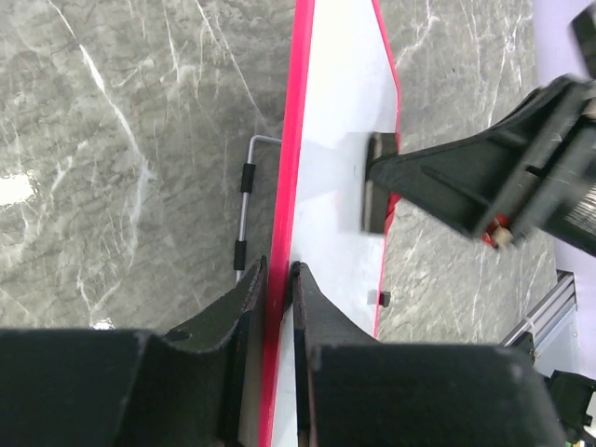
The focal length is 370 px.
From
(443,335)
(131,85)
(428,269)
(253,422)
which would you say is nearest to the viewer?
(253,422)

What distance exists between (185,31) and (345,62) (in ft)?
0.575

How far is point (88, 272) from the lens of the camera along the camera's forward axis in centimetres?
26.9

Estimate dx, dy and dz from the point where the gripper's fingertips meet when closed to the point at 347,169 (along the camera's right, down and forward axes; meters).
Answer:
(0.035, -0.050, 0.060)

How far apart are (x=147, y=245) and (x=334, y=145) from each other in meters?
0.185

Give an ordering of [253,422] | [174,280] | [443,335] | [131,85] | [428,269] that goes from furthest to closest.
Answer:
[443,335], [428,269], [174,280], [131,85], [253,422]

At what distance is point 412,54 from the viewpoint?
0.429m

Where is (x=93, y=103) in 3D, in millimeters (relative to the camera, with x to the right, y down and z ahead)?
(-146, -88, 260)

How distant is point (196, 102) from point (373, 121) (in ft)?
0.477

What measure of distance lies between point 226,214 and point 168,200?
2.05 inches

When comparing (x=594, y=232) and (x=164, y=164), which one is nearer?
(x=594, y=232)

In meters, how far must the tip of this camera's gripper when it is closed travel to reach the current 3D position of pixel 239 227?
0.187

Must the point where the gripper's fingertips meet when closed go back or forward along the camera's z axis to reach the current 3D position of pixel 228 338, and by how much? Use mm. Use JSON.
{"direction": "back", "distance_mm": 78}

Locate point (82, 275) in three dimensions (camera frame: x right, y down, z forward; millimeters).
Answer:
(-158, 36, 267)

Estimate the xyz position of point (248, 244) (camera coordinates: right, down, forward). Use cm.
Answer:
(-4.5, 1.7, 33.7)

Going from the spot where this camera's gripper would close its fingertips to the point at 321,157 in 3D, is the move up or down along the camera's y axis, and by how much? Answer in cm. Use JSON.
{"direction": "up", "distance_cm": 4.8}

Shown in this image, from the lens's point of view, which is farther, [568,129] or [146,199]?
[146,199]

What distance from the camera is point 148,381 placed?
0.036 m

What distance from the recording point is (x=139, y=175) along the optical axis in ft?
0.922

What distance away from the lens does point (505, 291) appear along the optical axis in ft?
1.962

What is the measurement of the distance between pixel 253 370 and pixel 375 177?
0.187m

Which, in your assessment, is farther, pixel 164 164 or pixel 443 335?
pixel 443 335

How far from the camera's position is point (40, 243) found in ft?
0.823

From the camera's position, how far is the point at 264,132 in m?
0.335

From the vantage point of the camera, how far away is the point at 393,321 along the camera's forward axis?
0.455 m

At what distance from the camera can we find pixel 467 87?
49.3 cm

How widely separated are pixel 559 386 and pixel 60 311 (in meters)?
0.626
